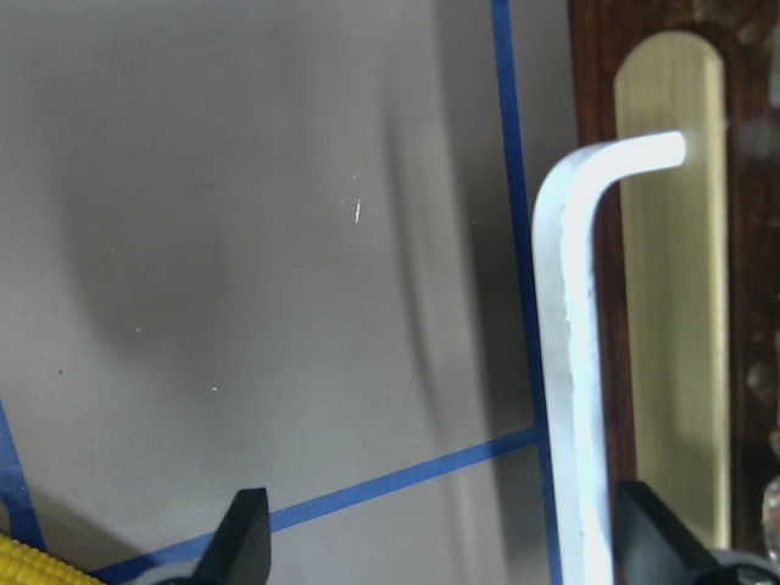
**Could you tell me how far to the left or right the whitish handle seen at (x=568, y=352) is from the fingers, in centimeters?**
My estimate is 2.7 centimeters right.

